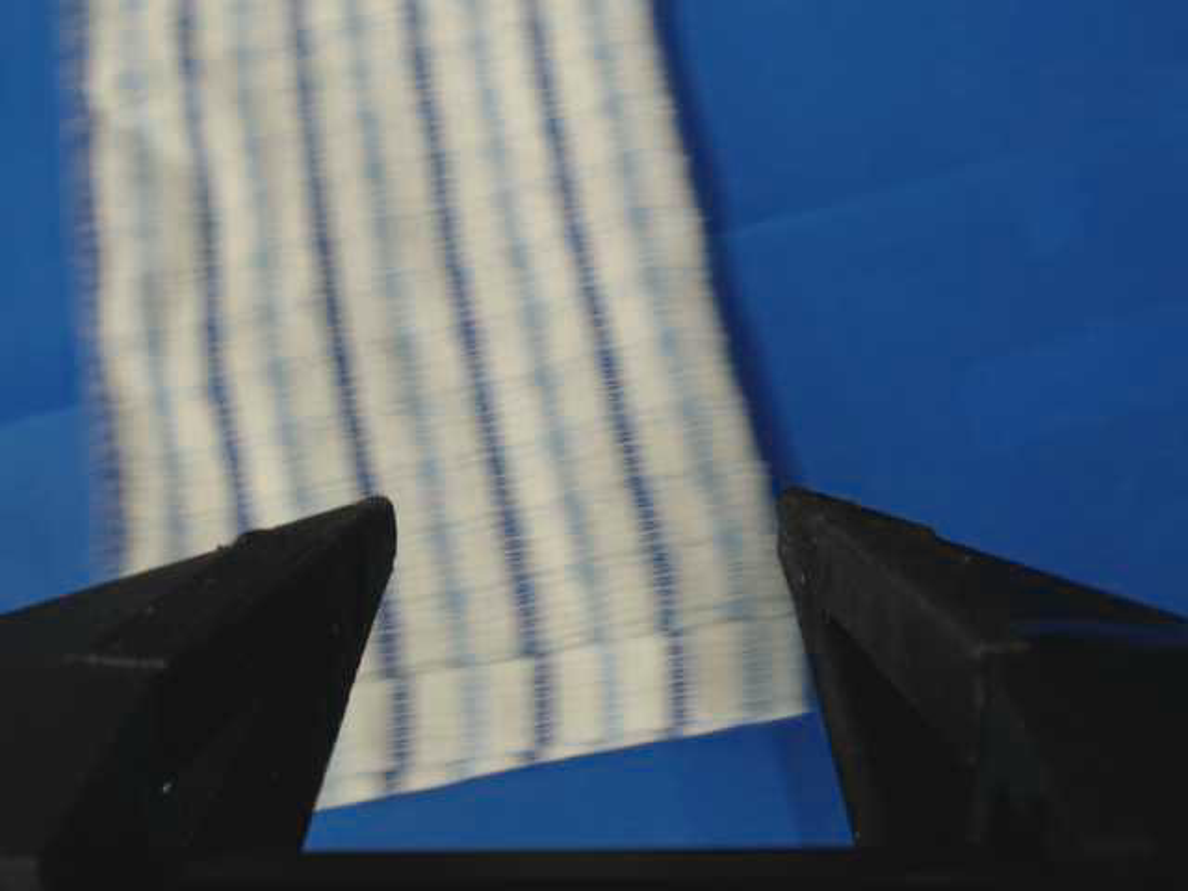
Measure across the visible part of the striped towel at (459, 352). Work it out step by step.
Real size ≈ 13.3 cm
Opposite edges: (95, 424), (712, 303)
Size in the image = √((712 − 95)² + (424 − 303)²) = 629 px
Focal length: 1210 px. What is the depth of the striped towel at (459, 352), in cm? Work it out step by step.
Distance from the camera = focal length × real size / size in the image = 1210 × 13.3 / 629 = 25.6 cm
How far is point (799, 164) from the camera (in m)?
0.25
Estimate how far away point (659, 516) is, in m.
0.23
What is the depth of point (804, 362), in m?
0.23
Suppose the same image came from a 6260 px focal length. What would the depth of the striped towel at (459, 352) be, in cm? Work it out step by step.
Distance from the camera = focal length × real size / size in the image = 6260 × 13.3 / 629 = 132.4 cm
